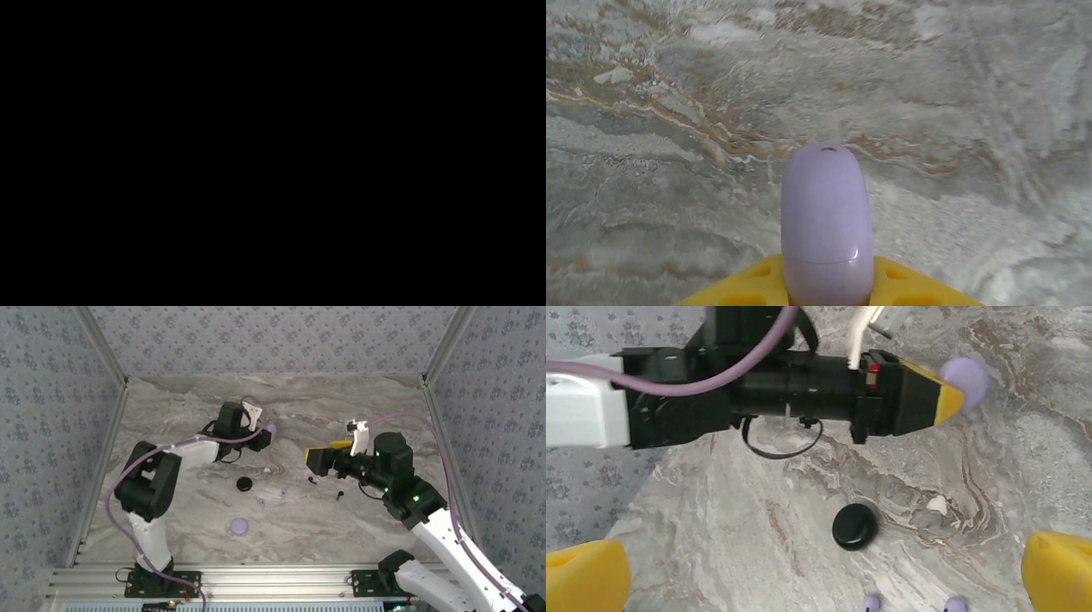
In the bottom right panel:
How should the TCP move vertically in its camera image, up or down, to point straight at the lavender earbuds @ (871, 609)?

down

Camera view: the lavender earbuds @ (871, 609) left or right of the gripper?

right

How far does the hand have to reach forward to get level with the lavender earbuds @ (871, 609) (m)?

0.178

